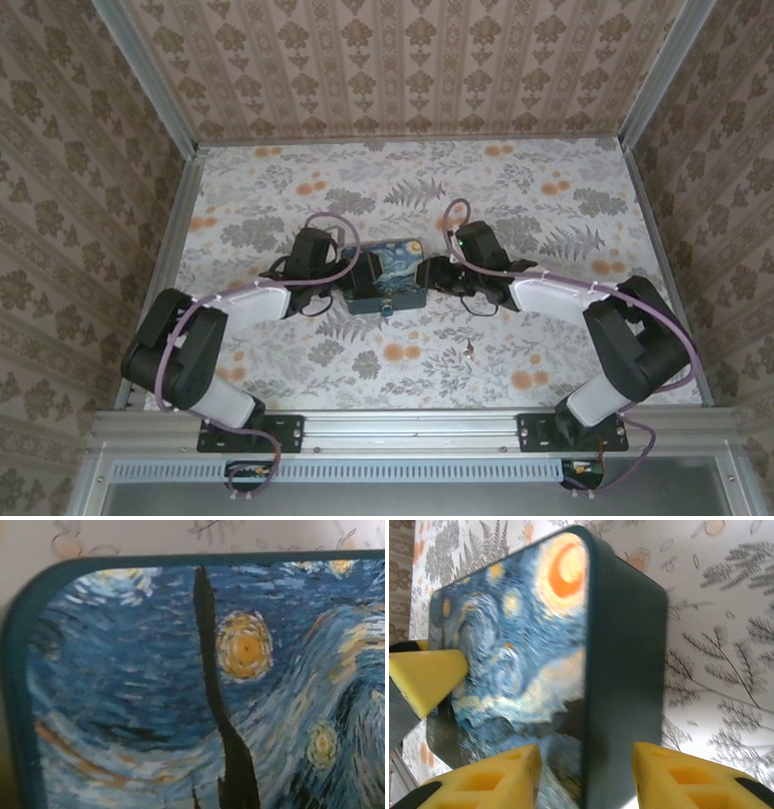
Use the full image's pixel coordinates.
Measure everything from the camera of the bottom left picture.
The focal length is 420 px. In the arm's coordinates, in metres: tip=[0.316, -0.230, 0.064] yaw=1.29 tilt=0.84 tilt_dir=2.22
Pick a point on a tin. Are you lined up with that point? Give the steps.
Tin: at (258, 719)
Going straight down, the gripper lands at: (183, 786)
Error right in the picture ≈ -0.001 m
Error up in the picture ≈ 0.015 m
Picture right, in the arm's axes = (cos(yaw), sin(yaw)) = (cos(1.29), sin(1.29)) = (0.277, 0.961)
Picture up, in the arm's axes = (-sin(yaw), cos(yaw)) = (-0.961, 0.277)
Move = error right · picture right + error up · picture up = -0.001 · (0.277, 0.961) + 0.015 · (-0.961, 0.277) = (-0.015, 0.003) m
Goal = tip + move = (0.316, -0.230) + (-0.015, 0.003) = (0.301, -0.227) m
Length of the move = √((-0.015)² + 0.003²) = 0.015 m
Lined up (within 0.02 m)? 0.015 < 0.02, so yes
